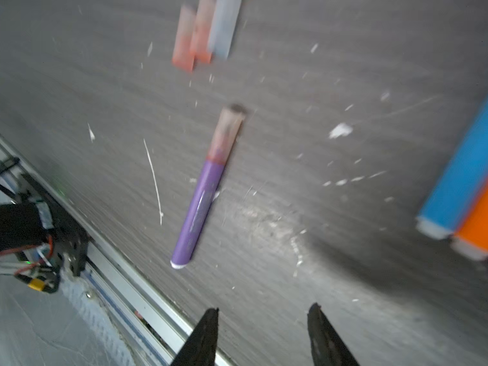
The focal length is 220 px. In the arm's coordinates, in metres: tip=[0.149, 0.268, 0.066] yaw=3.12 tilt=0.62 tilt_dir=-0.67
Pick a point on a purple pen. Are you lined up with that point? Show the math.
Purple pen: at (232, 116)
Where the gripper would land if lowered straight down: (306, 266)
Gap right in the image ≈ -0.051 m
Gap up in the image ≈ 0.094 m
Image right, in the arm's axes = (cos(yaw), sin(yaw)) = (cos(3.12), sin(3.12)) = (-1.000, 0.022)
Image up, in the arm's axes = (-sin(yaw), cos(yaw)) = (-0.022, -1.000)
Move = gap right × image right + gap up × image up = -0.051 × (-1.000, 0.022) + 0.094 × (-0.022, -1.000) = (0.049, -0.095) m
New position = tip + move = (0.149, 0.268) + (0.049, -0.095) = (0.198, 0.173) m
Length of the move = √(0.049² + (-0.095)²) = 0.107 m
Lined up (within 0.02 m)? 0.107 ≥ 0.02, so no
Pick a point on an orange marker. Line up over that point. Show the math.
Orange marker: at (474, 235)
Where the gripper would land if lowered straight down: (306, 266)
Gap right in the image ≈ 0.079 m
Gap up in the image ≈ 0.033 m
Image right, in the arm's axes = (cos(yaw), sin(yaw)) = (cos(3.12), sin(3.12)) = (-1.000, 0.022)
Image up, in the arm's axes = (-sin(yaw), cos(yaw)) = (-0.022, -1.000)
Move = gap right × image right + gap up × image up = 0.079 × (-1.000, 0.022) + 0.033 × (-0.022, -1.000) = (-0.080, -0.031) m
New position = tip + move = (0.149, 0.268) + (-0.080, -0.031) = (0.069, 0.237) m
Length of the move = √((-0.080)² + (-0.031)²) = 0.086 m
Lined up already (within 0.02 m)? 0.086 ≥ 0.02, so no
